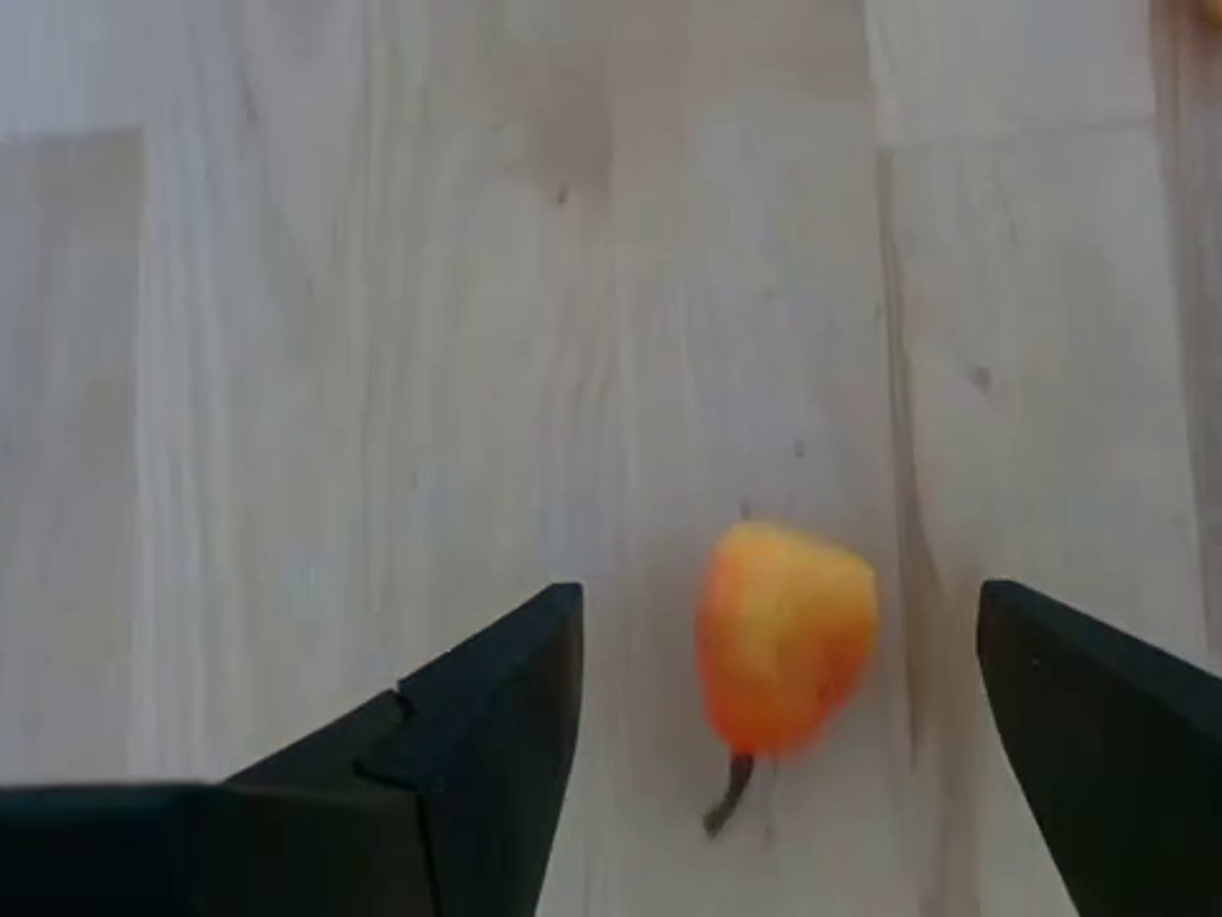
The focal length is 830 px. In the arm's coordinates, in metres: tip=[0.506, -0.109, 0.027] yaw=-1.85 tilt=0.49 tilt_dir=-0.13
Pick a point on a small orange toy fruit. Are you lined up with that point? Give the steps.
Small orange toy fruit: at (787, 602)
Going straight down, the gripper lands at: (777, 609)
Offset right in the picture ≈ 0.002 m
Offset up in the picture ≈ 0.002 m
Picture right, in the arm's axes = (cos(yaw), sin(yaw)) = (cos(-1.85), sin(-1.85)) = (-0.276, -0.961)
Picture up, in the arm's axes = (-sin(yaw), cos(yaw)) = (0.961, -0.276)
Move = offset right × picture right + offset up × picture up = 0.002 × (-0.276, -0.961) + 0.002 × (0.961, -0.276) = (0.001, -0.002) m
Target = tip + move = (0.506, -0.109) + (0.001, -0.002) = (0.507, -0.111) m
Distance to move = √(0.001² + (-0.002)²) = 0.002 m
Lined up (within 0.02 m)? 0.002 < 0.02, so yes
